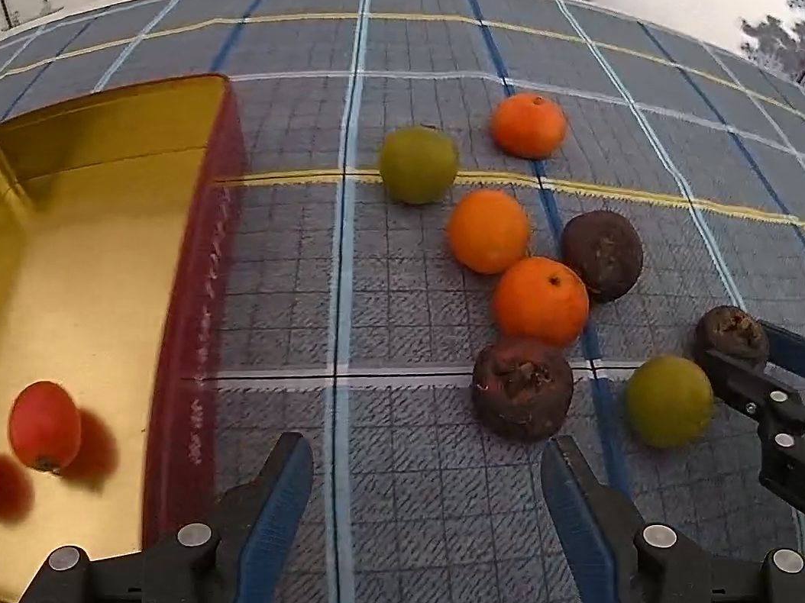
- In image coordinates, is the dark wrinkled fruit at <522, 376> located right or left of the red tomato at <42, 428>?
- right
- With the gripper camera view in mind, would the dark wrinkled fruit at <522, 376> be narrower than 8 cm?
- yep
